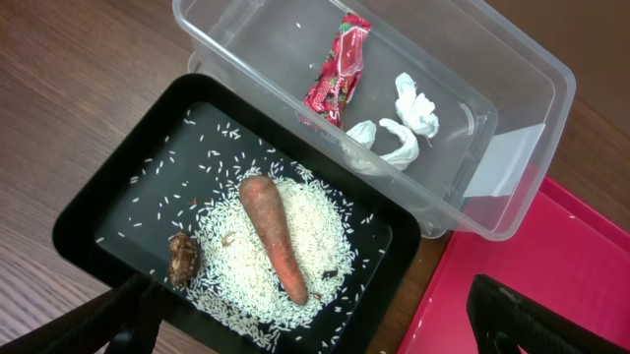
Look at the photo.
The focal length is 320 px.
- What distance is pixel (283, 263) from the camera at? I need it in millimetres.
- 290 mm
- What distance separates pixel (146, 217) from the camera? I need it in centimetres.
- 29.6 cm
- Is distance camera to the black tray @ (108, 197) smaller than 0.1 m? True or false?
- False
